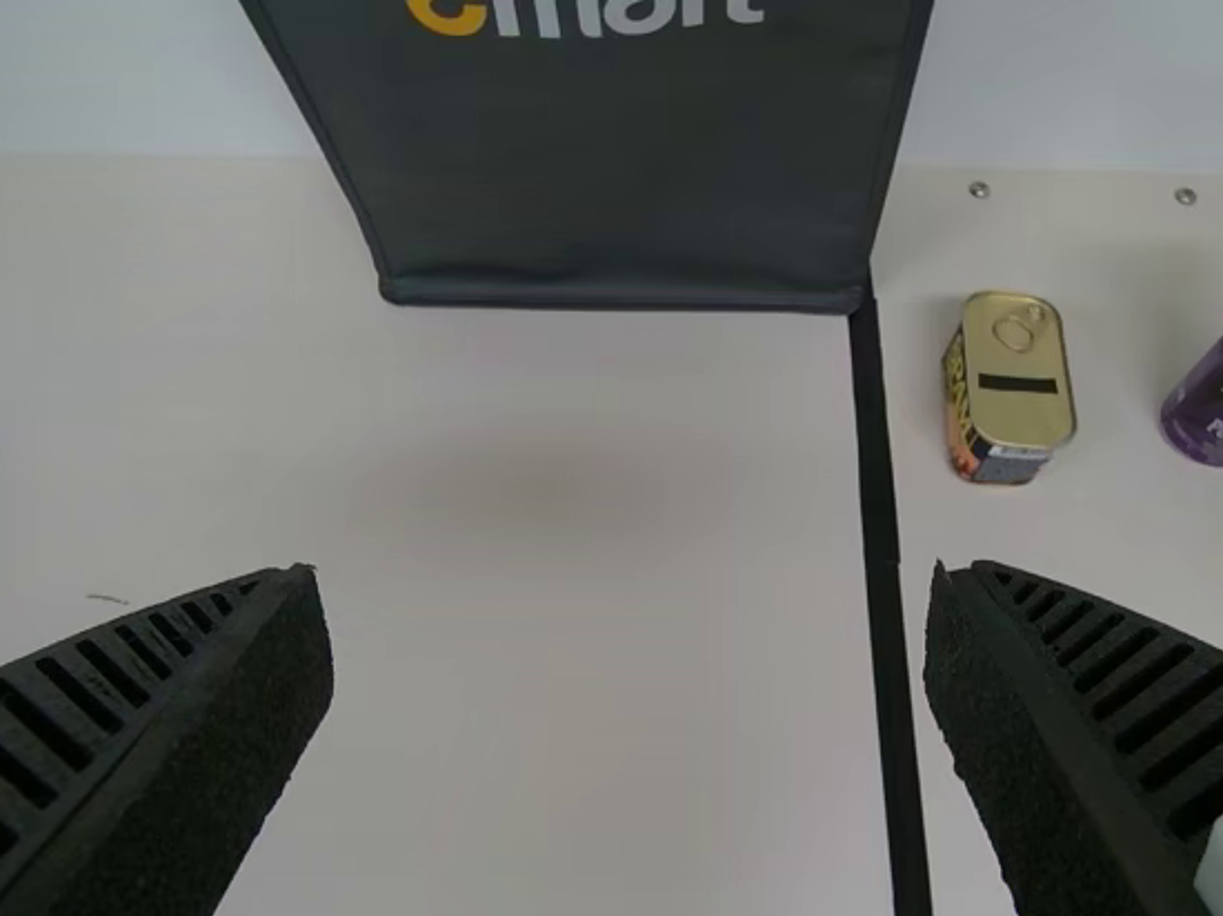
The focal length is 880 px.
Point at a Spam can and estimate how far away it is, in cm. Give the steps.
Pixel: (1003, 365)
Endpoints: (1003, 293), (1014, 484)
Apparent size = sqrt((1014 - 1003)^2 + (484 - 293)^2) = 191 px
Real size ≈ 11.0 cm
Depth = focal length * real size / apparent size = 880 * 11.0 / 191 = 50.7 cm
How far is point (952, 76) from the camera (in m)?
0.546
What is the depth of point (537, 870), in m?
0.406
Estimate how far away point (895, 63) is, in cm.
39.6
